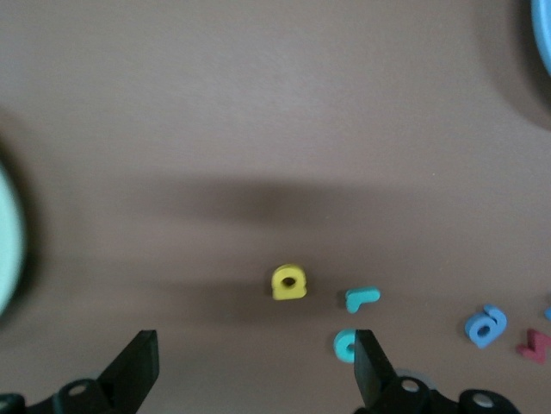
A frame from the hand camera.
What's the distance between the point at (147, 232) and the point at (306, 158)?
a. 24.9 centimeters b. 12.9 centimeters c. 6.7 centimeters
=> b
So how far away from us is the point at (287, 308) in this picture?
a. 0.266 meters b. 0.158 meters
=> a
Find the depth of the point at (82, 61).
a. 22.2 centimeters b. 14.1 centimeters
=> a
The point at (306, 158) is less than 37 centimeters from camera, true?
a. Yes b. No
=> a
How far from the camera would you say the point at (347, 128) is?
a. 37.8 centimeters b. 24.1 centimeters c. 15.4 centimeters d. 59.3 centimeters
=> b
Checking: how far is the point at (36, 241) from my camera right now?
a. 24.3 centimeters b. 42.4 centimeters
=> a
